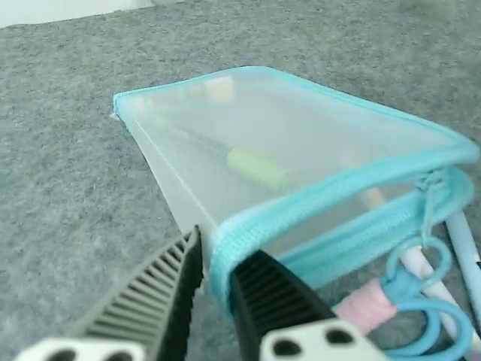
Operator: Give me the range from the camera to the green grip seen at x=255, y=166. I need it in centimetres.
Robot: 19.7
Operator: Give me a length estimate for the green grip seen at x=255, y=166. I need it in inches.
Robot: 1.5
